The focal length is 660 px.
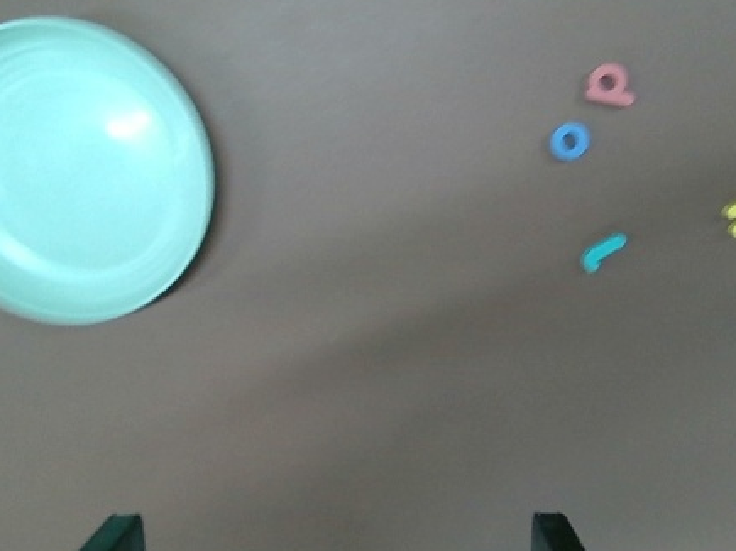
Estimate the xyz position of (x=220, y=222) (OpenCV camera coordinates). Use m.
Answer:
(-0.103, -0.038, 0.464)

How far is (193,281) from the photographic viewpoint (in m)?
0.47

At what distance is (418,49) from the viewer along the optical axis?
43.9 centimetres

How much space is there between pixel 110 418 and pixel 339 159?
0.855ft

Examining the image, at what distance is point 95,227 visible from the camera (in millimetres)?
460

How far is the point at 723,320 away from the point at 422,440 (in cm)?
24.4

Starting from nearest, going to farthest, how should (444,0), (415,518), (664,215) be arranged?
(444,0), (664,215), (415,518)

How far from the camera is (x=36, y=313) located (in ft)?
1.50

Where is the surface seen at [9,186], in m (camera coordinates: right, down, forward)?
(-0.247, -0.061, 0.453)

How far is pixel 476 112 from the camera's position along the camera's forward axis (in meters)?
0.45

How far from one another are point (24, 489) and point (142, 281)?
203 mm

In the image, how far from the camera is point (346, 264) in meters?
0.47

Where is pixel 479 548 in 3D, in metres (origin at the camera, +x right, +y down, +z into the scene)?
(0.090, 0.221, 0.525)

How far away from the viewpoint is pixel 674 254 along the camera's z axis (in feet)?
1.55

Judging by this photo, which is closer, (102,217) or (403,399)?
(102,217)

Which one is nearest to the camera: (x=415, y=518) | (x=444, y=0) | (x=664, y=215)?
(x=444, y=0)

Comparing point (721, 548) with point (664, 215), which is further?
point (721, 548)

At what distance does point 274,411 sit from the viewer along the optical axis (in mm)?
497

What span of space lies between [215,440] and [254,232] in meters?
0.17

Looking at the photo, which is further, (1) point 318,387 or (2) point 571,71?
(1) point 318,387

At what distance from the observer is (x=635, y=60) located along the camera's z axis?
0.44m

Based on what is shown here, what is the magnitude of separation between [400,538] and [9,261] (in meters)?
0.36

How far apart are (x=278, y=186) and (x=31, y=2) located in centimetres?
19.9
